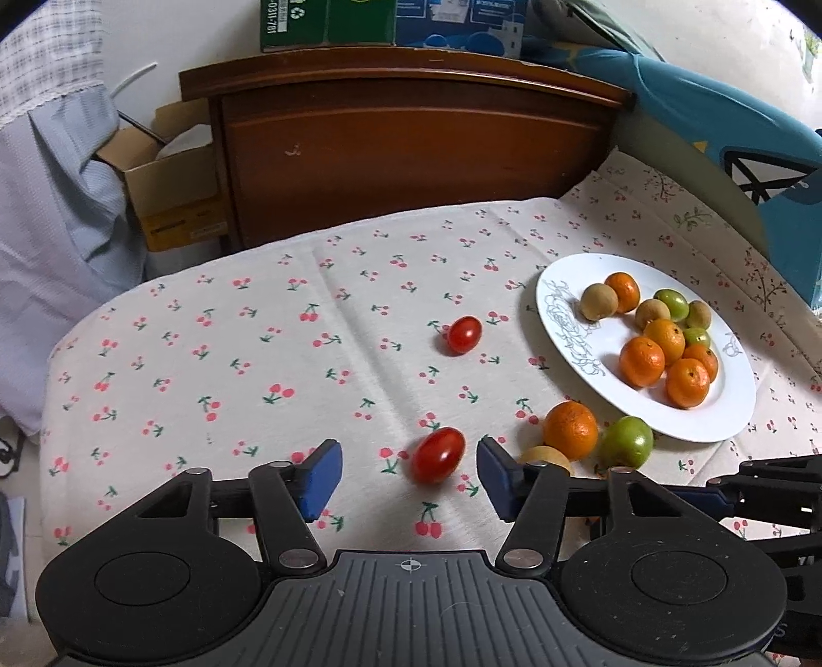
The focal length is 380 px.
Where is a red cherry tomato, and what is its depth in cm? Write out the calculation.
Pixel: (437, 454)
Edge pixels: (415, 479), (461, 433)
Size in pixels = sqrt((461 - 415)^2 + (479 - 433)^2) = 65 px
Real size ≈ 3.1 cm
Distance = focal length * real size / size in pixels = 380 * 3.1 / 65 = 18.1 cm
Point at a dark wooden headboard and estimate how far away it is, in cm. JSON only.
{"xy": [327, 137], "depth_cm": 30.8}
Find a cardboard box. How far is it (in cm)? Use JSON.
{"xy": [363, 26], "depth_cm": 23.1}
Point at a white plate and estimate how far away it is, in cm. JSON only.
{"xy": [589, 346], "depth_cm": 24.6}
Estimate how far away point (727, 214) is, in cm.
27.8
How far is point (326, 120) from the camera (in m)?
0.29
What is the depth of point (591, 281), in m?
0.30
